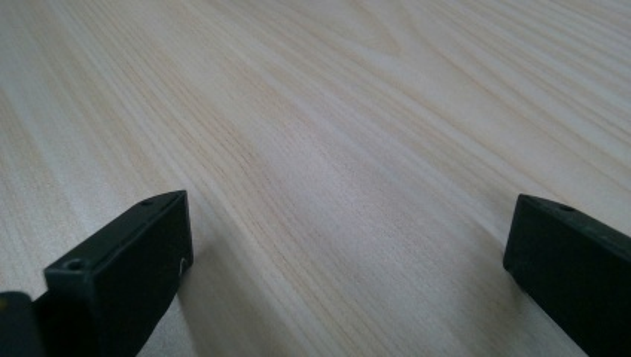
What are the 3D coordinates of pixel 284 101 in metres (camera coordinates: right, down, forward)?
(-0.012, -0.029, 0.124)

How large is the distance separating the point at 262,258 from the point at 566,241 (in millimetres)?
75

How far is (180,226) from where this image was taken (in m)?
0.074

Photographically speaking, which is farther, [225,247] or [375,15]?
[375,15]

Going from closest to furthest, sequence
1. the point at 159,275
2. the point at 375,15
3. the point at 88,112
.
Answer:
the point at 159,275 < the point at 88,112 < the point at 375,15

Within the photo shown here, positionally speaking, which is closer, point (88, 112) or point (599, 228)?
point (599, 228)

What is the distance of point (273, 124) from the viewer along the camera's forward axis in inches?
4.71

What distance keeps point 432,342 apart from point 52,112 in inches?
6.05

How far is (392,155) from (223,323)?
0.075 metres

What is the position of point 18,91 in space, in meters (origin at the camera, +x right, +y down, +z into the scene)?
(-0.118, -0.035, 0.128)

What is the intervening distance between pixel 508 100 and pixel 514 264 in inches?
2.67

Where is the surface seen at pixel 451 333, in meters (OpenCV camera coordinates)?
(0.037, 0.042, 0.087)

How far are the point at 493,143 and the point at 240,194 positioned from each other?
9.1 cm

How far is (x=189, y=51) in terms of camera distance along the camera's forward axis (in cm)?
13.7

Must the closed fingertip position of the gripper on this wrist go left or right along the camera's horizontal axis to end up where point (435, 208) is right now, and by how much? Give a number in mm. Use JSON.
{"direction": "right", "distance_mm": 30}

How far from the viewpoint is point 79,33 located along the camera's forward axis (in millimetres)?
144

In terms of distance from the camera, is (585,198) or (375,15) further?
(375,15)

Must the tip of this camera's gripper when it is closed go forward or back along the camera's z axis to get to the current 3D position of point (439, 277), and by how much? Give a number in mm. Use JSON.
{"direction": "back", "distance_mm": 18}

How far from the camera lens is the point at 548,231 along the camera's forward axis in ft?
0.236

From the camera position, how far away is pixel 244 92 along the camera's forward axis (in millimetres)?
127

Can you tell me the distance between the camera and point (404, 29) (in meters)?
0.143

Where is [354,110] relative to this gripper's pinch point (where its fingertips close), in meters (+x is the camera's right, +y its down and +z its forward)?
(0.006, -0.032, 0.010)

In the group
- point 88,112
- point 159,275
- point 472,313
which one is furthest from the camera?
point 88,112

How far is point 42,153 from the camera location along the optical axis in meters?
0.115

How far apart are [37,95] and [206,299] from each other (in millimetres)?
109

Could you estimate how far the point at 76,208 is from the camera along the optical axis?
0.105 metres

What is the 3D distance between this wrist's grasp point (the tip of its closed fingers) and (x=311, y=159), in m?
0.016
